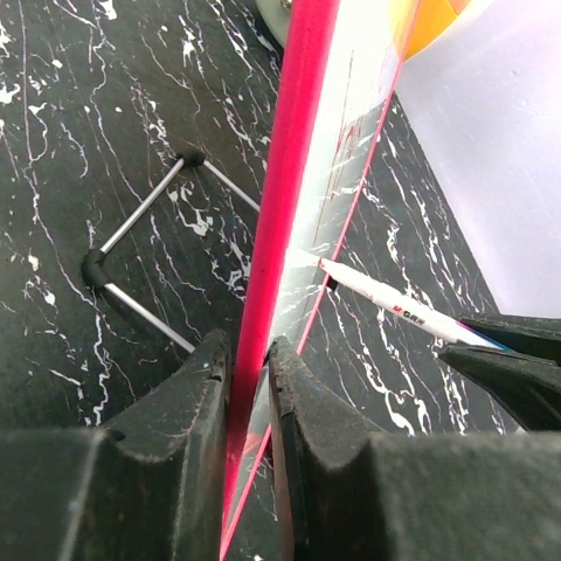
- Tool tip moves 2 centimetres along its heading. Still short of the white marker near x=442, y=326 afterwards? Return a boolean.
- true
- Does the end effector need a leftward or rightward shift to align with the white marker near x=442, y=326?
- right
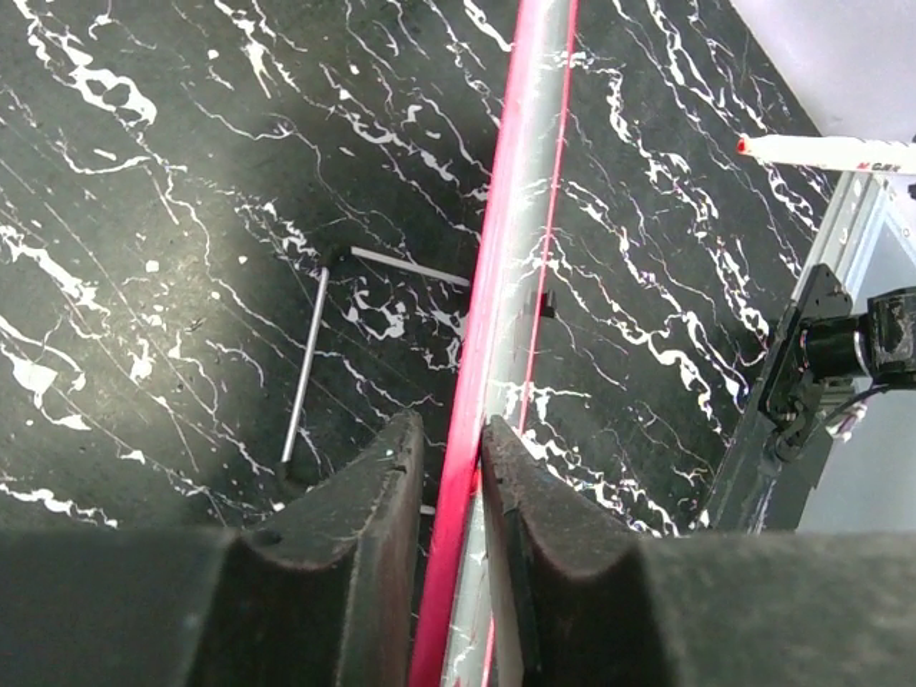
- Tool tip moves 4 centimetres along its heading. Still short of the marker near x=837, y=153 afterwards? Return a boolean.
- true
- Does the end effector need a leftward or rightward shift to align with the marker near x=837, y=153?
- right
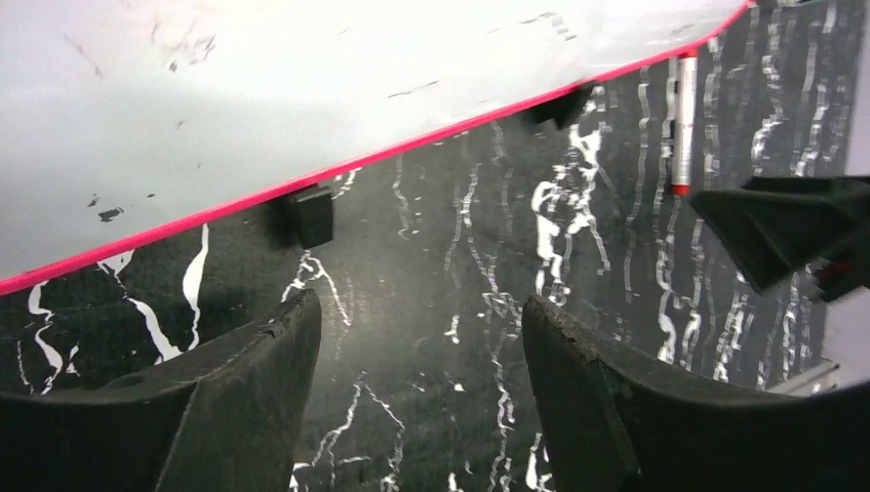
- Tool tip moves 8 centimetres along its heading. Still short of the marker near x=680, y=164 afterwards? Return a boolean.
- true
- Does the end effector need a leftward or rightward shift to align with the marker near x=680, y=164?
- right
